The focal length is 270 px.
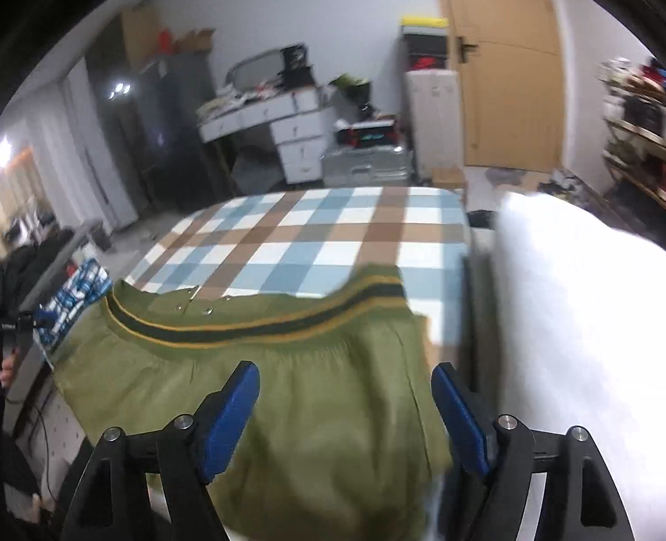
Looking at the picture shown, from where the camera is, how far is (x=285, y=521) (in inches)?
4.90

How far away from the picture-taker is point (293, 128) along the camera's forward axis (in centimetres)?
148.1

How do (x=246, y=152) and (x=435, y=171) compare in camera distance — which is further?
(x=246, y=152)

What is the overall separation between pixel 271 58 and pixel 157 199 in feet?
5.347

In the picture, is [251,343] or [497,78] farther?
[497,78]

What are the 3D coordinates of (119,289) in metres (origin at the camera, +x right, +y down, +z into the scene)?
(-0.371, 0.025, 0.369)

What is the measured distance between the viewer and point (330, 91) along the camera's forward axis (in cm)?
154.5

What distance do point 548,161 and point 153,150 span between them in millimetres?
3132

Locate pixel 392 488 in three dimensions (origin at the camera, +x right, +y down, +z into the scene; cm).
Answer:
(3.7, 14.1, 13.4)

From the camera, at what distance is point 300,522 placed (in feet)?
0.405

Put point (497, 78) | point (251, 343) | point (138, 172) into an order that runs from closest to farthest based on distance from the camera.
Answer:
point (251, 343) < point (497, 78) < point (138, 172)

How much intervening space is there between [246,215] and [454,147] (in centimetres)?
118.4

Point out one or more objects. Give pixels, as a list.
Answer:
- white pillow (584, 316)

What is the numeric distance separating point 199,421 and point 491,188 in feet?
5.710

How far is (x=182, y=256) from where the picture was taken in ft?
1.728

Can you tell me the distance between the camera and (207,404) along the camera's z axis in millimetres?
77

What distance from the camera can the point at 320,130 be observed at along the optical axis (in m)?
1.460

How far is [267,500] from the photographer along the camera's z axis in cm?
13.9
